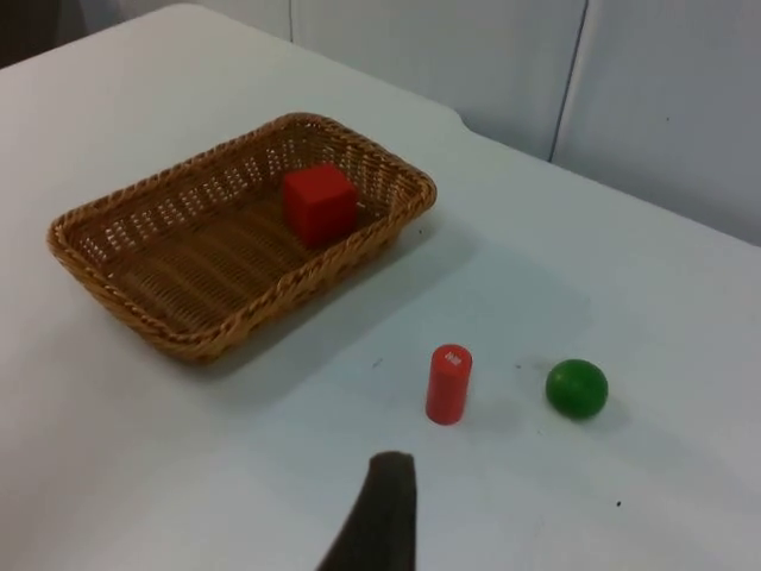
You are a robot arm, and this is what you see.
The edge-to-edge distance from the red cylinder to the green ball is 6.3 cm.
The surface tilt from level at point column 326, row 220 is 89 deg.
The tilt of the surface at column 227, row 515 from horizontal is 0 deg.
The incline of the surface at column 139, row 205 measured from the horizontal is 77 deg.
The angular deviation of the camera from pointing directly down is 48 deg.
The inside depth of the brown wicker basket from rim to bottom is 5.5 cm.
